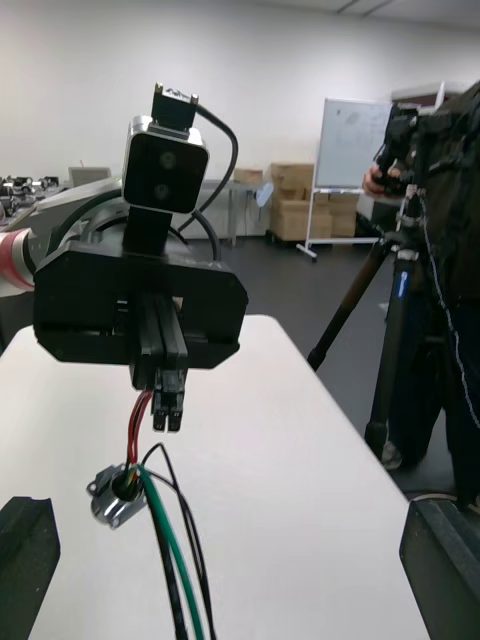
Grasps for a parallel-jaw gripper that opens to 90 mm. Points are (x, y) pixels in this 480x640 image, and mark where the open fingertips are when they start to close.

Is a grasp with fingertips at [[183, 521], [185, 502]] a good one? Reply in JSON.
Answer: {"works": false, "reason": "too_narrow"}

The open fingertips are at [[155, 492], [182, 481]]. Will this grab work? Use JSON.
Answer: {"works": false, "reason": "off_balance"}

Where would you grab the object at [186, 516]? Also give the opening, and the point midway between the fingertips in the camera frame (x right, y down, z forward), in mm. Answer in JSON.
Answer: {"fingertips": [[173, 514], [195, 508]], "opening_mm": 32, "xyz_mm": [-70, 268, 548]}

